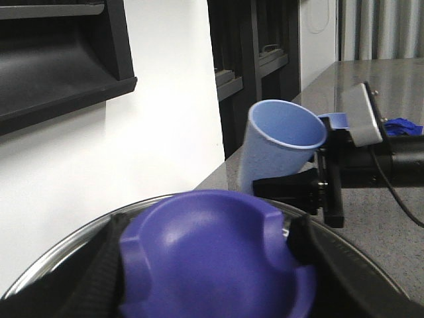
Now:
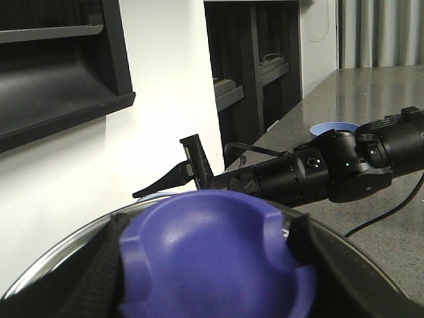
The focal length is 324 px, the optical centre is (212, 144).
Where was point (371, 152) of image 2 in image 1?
moved
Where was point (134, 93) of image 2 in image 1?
[136, 78]
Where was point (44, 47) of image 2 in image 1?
[43, 27]
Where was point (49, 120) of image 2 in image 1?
[48, 103]
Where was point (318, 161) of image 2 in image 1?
moved
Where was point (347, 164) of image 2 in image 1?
moved
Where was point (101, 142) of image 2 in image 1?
[101, 128]
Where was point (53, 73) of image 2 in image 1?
[52, 54]
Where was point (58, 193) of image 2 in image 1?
[57, 181]
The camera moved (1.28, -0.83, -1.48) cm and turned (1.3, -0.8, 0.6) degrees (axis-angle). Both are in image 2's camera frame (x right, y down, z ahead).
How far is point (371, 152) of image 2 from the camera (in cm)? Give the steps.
Match in image 1: it moved, so can't triangulate
Depth by eye ~ 31.8 cm
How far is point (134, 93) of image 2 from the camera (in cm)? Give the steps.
Match in image 1: (136, 78)
Lens distortion: small
With the camera's turn undone = (136, 78) rotated by (-1.3, 0.8, -0.6) degrees = (140, 87)
Parallax in x = 140 - 134 = 6 px, too small to triangulate
Depth by eye ~ 53.0 cm
